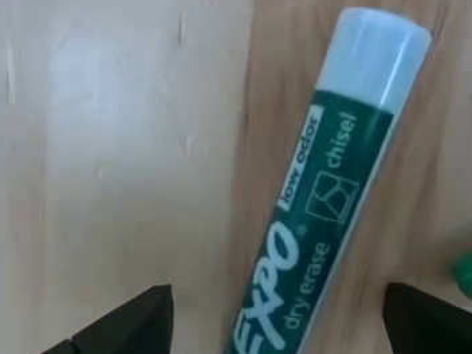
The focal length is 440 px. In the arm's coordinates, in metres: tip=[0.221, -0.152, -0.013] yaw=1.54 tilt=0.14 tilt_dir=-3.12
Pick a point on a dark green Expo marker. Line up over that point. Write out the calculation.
Dark green Expo marker: pixel (302, 240)
Going straight down, the gripper lands at: (284, 306)
Gap right in the image ≈ 0.002 m
Gap up in the image ≈ 0.021 m
Image right, in the arm's axes = (cos(yaw), sin(yaw)) = (cos(1.54), sin(1.54)) = (0.031, 1.000)
Image up, in the arm's axes = (-sin(yaw), cos(yaw)) = (-1.000, 0.031)
Move = gap right × image right + gap up × image up = 0.002 × (0.031, 1.000) + 0.021 × (-1.000, 0.031) = (-0.021, 0.003) m
New position = tip + move = (0.221, -0.152) + (-0.021, 0.003) = (0.200, -0.149) m
Distance to move = √((-0.021)² + 0.003²) = 0.021 m
Already lined up (within 0.02 m)? 0.021 ≥ 0.02, so no
